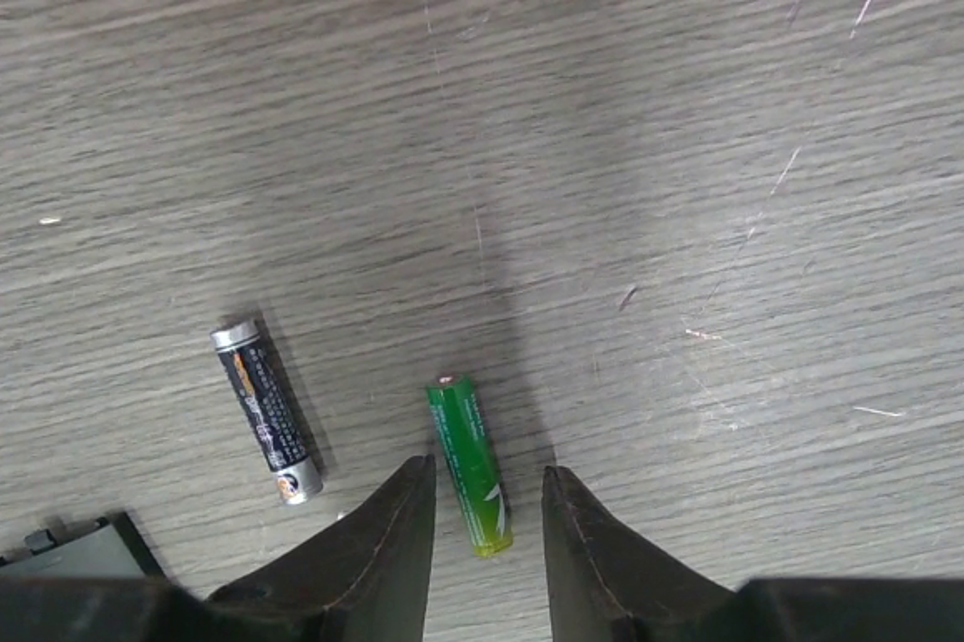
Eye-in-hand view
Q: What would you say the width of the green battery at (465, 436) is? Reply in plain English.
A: A gripper closing on the green battery at (465, 436) needs an opening of about 1.1 centimetres.
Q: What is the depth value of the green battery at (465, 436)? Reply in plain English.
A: The green battery at (465, 436) lies at roughly 14.5 centimetres from the camera.
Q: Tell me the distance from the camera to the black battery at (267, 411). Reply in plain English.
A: The picture puts the black battery at (267, 411) at a depth of 14.1 centimetres.
